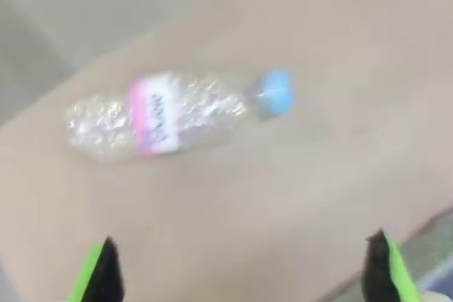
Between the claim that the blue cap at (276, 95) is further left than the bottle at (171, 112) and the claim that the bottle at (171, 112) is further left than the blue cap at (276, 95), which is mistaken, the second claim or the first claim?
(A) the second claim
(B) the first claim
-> B
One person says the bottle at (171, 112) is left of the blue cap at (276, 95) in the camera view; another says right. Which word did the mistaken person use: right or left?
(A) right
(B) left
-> A
